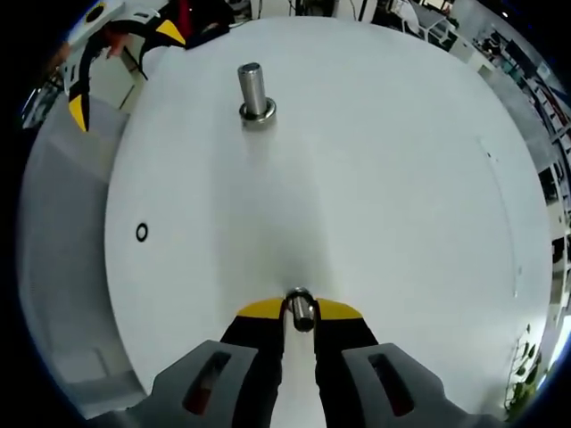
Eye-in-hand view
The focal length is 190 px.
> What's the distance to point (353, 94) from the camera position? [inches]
7.2 inches
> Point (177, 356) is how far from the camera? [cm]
11.5 centimetres
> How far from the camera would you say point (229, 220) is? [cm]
14.6 centimetres
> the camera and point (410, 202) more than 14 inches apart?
no
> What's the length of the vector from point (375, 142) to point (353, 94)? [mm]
76 millimetres
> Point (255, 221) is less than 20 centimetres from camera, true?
yes
